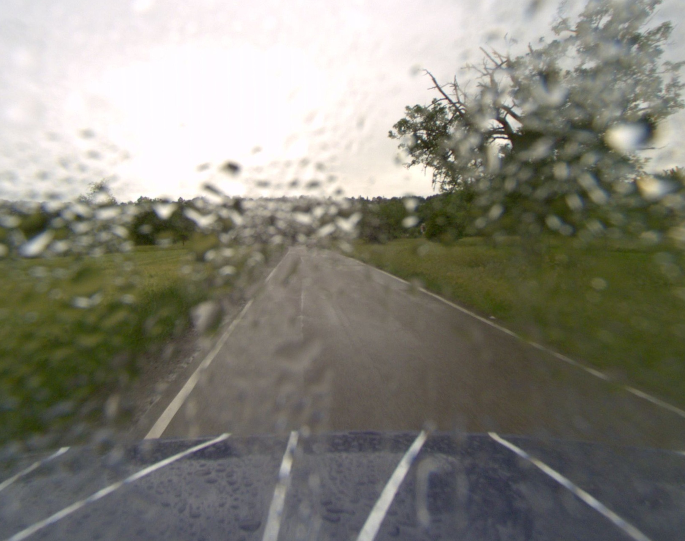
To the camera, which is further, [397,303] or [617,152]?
[617,152]

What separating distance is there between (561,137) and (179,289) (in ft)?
40.9

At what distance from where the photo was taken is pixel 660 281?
450 inches

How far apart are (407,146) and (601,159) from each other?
7.62 m

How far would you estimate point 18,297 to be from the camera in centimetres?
845

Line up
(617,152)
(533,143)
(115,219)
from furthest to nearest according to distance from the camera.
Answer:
(115,219) > (533,143) > (617,152)

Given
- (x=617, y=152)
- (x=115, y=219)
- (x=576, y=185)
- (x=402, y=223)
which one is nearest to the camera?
(x=617, y=152)

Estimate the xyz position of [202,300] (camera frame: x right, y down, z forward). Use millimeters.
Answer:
(-3276, 689, 8635)

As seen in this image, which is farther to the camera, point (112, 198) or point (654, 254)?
point (112, 198)

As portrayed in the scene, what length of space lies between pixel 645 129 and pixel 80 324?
15.8 metres

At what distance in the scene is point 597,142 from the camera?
12.7 meters

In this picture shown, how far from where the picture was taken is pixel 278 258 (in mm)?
27909

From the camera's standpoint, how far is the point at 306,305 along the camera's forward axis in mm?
8623

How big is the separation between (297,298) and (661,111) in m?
12.1

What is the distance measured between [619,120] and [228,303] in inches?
535

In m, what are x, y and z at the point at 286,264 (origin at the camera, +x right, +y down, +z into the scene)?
(-3.38, -0.37, 22.14)

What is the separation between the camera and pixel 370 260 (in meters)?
21.1

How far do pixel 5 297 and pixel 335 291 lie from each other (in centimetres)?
824

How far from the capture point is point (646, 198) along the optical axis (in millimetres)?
67004

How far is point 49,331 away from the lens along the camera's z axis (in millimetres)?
4185

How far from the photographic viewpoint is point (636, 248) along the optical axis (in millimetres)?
28542

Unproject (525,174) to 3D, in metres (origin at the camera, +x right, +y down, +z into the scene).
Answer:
(6.22, -3.40, 14.05)

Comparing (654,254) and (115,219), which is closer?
(654,254)
